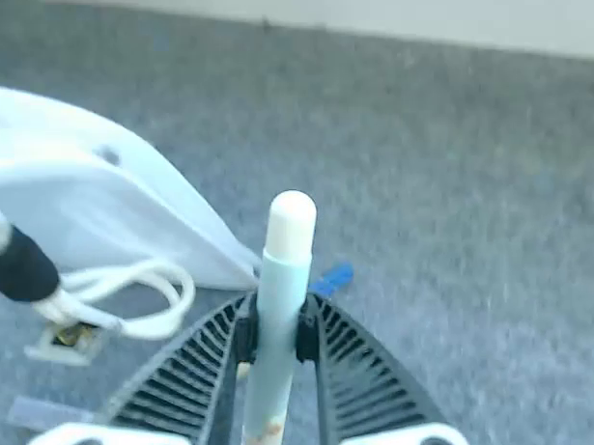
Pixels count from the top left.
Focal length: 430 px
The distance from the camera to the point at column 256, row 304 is 12.6cm.
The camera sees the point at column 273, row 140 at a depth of 38.0cm.
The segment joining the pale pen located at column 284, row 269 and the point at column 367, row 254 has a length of 20.4cm.
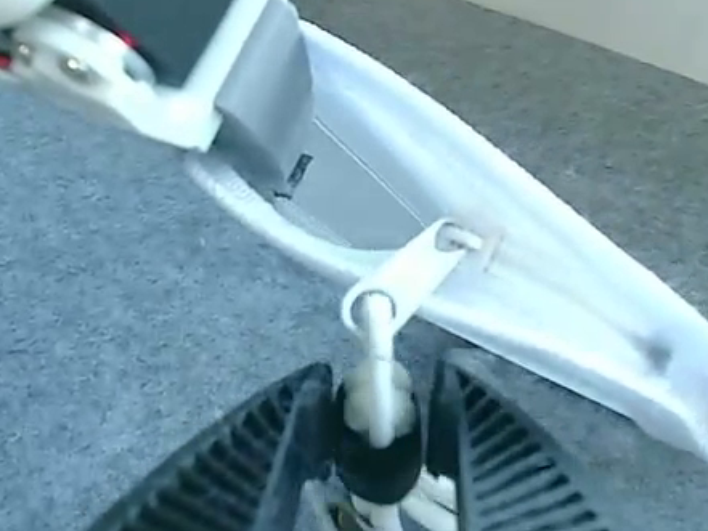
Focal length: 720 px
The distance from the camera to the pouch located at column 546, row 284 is 11.7cm.
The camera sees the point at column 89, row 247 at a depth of 39.4cm.
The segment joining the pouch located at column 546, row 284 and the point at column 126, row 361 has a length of 25.4cm.
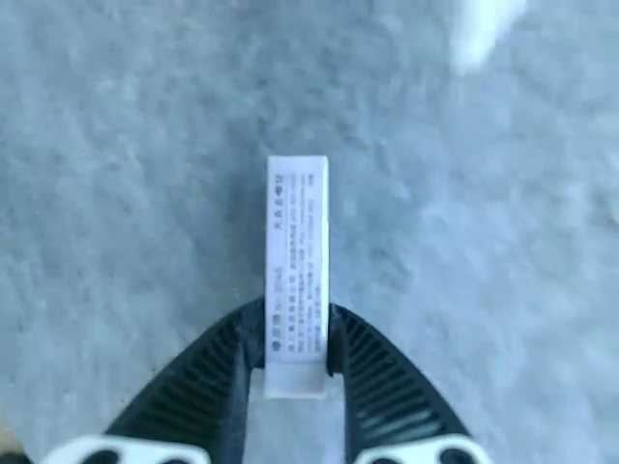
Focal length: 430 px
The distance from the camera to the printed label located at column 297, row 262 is 11.3cm.
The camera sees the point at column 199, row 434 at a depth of 8.0cm.
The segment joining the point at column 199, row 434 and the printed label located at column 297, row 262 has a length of 4.7cm.
